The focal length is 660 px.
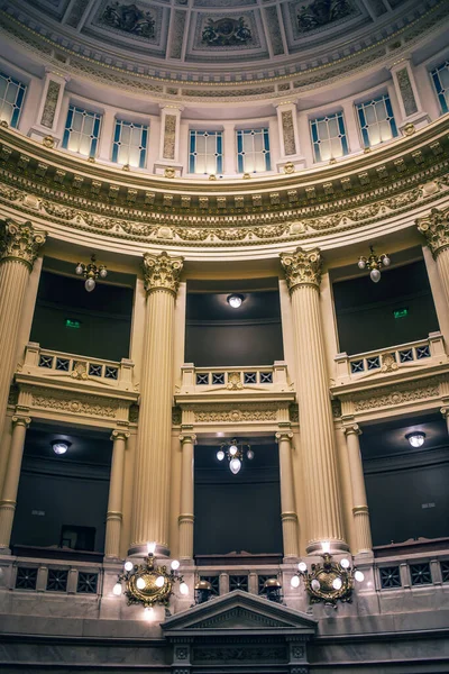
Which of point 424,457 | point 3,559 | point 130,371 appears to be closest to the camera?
point 3,559

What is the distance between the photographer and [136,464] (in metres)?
17.1

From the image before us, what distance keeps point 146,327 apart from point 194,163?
21.8 ft

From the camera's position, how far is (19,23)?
69.9 feet

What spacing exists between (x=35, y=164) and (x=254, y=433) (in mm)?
9866

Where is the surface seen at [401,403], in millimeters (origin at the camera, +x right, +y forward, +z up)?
(4643, 17266, -1754)

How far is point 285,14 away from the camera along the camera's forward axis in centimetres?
2267

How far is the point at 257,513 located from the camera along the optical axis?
22.2 meters

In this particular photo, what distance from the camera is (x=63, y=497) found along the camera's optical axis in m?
21.9

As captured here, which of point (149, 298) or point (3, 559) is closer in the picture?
point (3, 559)

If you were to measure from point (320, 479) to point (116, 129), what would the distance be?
13.7m

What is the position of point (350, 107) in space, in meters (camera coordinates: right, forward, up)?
(4.27, 22.23, 7.76)

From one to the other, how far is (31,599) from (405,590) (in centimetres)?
818

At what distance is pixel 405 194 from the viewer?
63.0ft

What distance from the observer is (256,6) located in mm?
22578

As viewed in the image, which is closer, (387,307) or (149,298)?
(149,298)

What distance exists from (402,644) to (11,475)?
952 cm

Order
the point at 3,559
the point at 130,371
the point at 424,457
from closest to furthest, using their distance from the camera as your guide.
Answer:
the point at 3,559 < the point at 130,371 < the point at 424,457

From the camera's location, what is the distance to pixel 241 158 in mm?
22391

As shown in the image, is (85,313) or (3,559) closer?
(3,559)

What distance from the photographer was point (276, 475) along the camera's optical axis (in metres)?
22.5

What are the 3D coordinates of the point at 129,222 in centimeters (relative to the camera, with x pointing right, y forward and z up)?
(-292, 2020, 350)

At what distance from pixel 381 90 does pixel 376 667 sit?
17314mm
